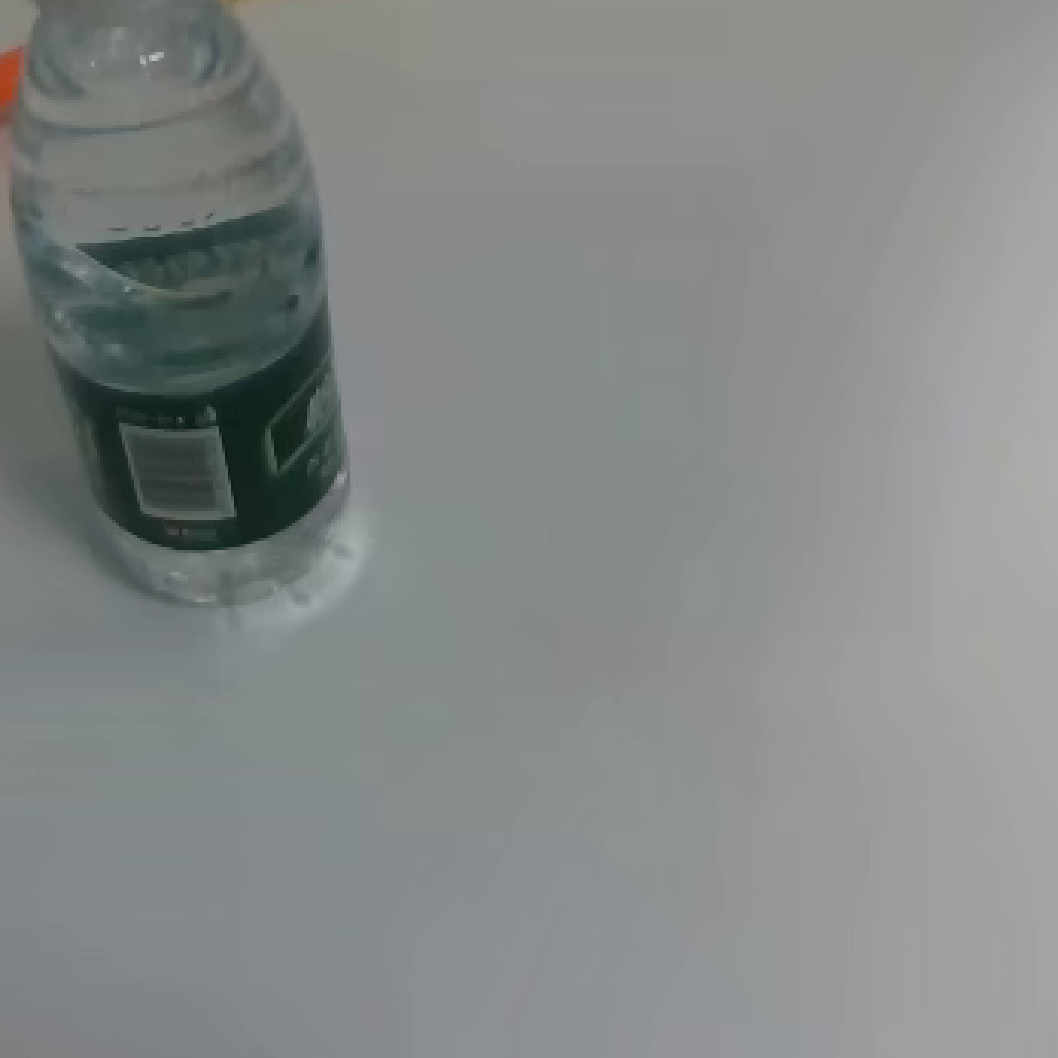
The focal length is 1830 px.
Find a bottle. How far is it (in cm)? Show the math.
Pixel: (162, 190)
Opposite edges: (20, 241), (316, 208)
Size in pixels = √((316 - 20)² + (241 - 208)²) = 298 px
Real size ≈ 5.7 cm
Distance from the camera = focal length × real size / size in pixels = 1830 × 5.7 / 298 = 35.0 cm
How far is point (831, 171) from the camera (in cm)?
50.8
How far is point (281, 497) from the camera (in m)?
0.404
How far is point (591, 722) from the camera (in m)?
0.411
